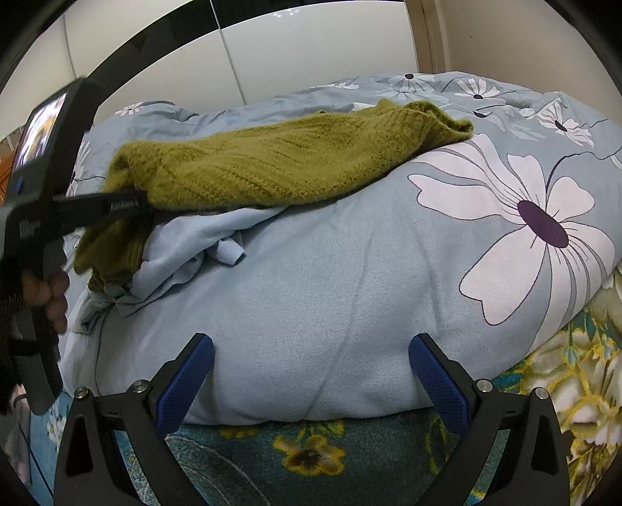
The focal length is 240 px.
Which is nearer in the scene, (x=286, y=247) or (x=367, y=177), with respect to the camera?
(x=286, y=247)

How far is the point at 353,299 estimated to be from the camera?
114mm

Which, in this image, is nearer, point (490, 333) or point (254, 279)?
point (490, 333)

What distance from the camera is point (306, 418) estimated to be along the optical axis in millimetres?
112

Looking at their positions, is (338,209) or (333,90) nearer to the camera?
(338,209)

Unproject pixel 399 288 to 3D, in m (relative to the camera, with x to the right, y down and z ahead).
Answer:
(0.044, 0.011, 0.111)

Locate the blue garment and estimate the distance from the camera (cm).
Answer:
(202,238), 15.6 cm

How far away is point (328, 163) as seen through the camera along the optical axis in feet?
0.630

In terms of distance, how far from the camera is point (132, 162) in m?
0.145

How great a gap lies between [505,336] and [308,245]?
0.127 metres

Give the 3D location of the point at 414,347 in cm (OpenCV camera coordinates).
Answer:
(4.7, 3.7, 9.7)

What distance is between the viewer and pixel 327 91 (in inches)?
22.37

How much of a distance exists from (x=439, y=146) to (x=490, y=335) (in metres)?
0.173

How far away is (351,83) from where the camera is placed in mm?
683

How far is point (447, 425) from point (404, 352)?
0.043 metres

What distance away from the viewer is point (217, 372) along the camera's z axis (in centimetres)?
11.1

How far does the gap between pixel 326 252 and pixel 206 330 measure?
84 mm

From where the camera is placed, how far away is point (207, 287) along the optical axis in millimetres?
150

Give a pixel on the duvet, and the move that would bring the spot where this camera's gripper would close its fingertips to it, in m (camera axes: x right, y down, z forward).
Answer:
[311, 311], offset (-0.001, -0.014, -0.013)
